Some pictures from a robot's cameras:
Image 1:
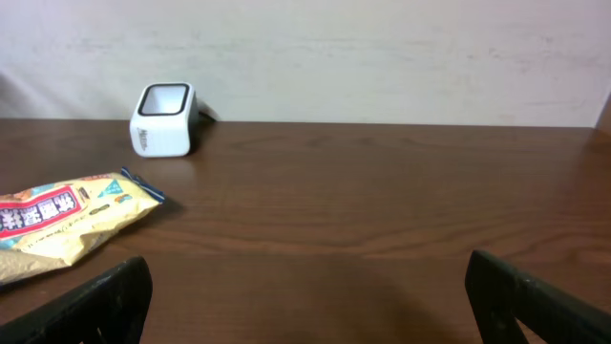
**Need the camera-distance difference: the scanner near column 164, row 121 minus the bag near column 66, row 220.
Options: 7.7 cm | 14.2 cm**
14.2 cm

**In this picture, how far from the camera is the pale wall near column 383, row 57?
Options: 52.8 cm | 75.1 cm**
52.8 cm

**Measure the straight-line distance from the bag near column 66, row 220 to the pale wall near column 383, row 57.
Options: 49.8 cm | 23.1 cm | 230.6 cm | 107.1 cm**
49.8 cm

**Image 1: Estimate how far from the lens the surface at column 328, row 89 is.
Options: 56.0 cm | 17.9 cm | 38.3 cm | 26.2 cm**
56.0 cm

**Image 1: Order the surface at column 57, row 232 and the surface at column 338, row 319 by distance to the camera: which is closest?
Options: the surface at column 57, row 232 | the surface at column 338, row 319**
the surface at column 338, row 319

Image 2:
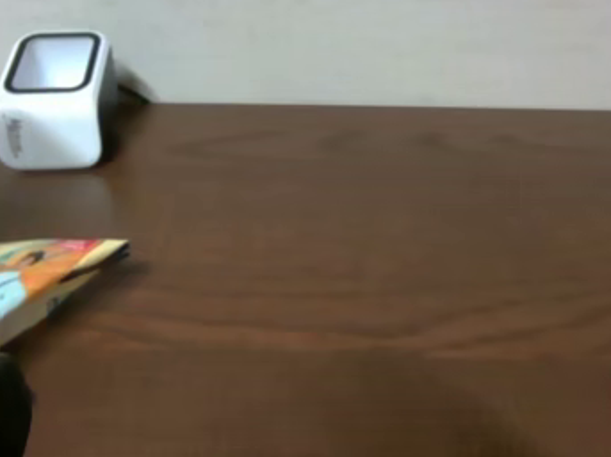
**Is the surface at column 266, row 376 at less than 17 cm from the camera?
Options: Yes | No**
No

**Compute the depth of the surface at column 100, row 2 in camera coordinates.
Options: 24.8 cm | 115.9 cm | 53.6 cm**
53.6 cm

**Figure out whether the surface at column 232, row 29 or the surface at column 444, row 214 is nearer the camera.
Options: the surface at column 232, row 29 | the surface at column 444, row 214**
the surface at column 444, row 214

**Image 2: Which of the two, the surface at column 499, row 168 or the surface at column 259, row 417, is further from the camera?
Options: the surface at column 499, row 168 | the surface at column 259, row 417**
the surface at column 499, row 168

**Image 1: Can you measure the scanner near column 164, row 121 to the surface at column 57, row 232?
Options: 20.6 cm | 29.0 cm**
20.6 cm

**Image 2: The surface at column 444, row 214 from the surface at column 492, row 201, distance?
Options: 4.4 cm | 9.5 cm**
4.4 cm

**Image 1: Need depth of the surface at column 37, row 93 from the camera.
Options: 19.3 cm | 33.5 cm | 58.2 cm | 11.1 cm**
58.2 cm

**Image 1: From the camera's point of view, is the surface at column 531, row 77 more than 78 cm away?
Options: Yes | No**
No

